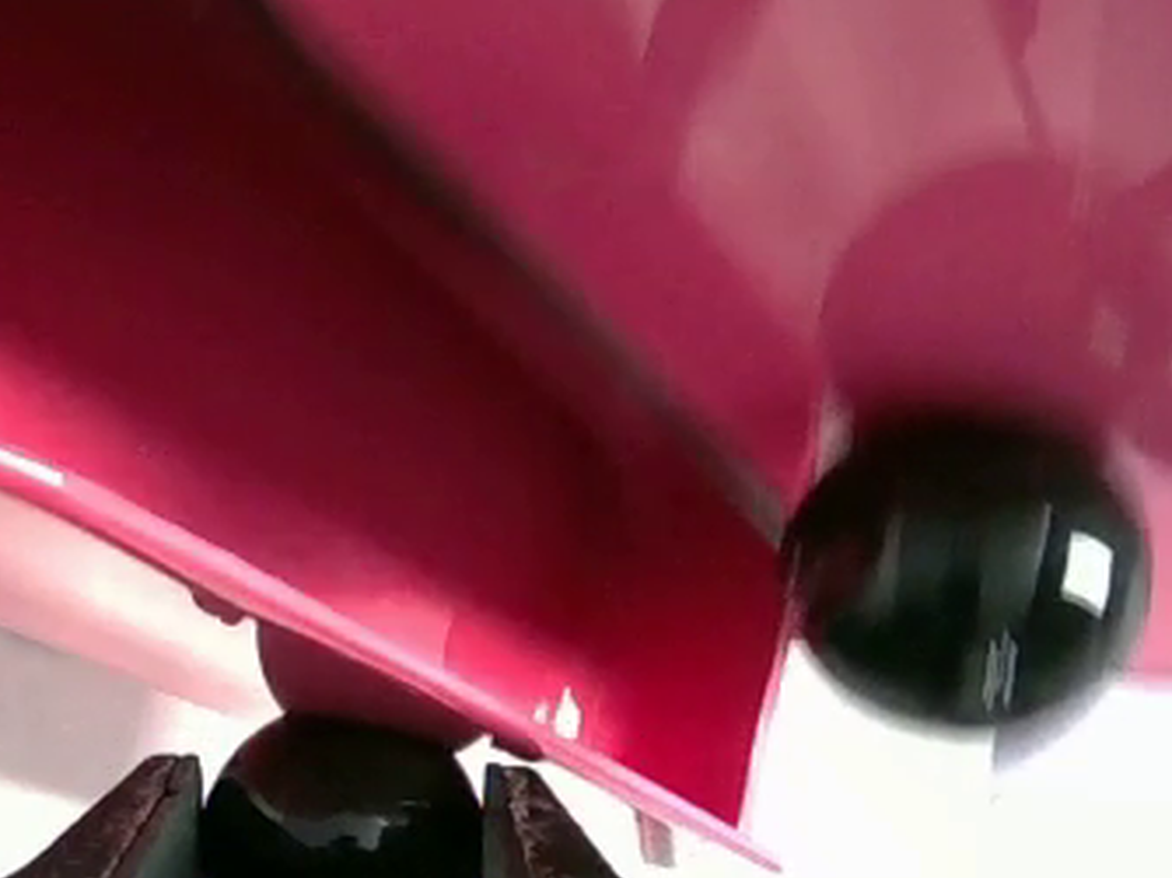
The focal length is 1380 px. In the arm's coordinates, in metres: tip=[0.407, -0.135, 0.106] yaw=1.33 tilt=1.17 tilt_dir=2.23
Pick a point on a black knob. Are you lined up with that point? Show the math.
Black knob: at (334, 827)
Going straight down, the gripper lands at: (340, 793)
Gap right in the image ≈ -0.012 m
Gap up in the image ≈ -0.001 m
Image right, in the arm's axes = (cos(yaw), sin(yaw)) = (cos(1.33), sin(1.33)) = (0.238, 0.971)
Image up, in the arm's axes = (-sin(yaw), cos(yaw)) = (-0.971, 0.238)
Move = gap right * image right + gap up * image up = -0.012 * (0.238, 0.971) + (-0.001) * (-0.971, 0.238) = (-0.002, -0.012) m
New position = tip + move = (0.407, -0.135) + (-0.002, -0.012) = (0.405, -0.147) m
Length of the move = sqrt((-0.002)^2 + (-0.012)^2) = 0.012 m
Lined up (within 0.02 m)? 0.012 < 0.02, so yes
